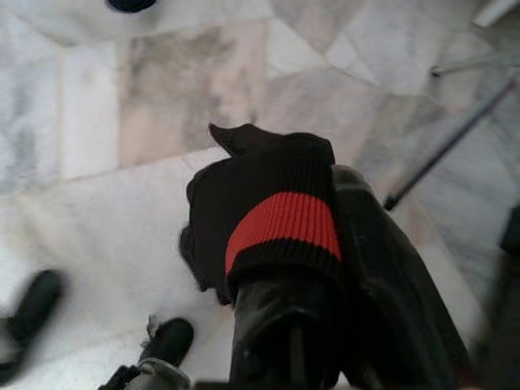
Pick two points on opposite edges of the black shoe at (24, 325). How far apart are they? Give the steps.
Physical size ≈ 5.6 cm
Edge pixels: (9, 317), (38, 334)
Size in pixels = √((38 − 9)² + (334 − 317)²) = 34 px
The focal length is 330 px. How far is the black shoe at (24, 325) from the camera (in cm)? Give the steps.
Depth = focal length × physical size / size in pixels = 330 × 5.6 / 34 = 54.4 cm
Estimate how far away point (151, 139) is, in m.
0.70
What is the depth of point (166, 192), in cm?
67.8
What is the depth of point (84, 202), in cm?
65.2
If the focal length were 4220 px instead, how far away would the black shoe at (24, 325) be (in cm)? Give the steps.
Depth = focal length × physical size / size in pixels = 4220 × 5.6 / 34 = 695.1 cm
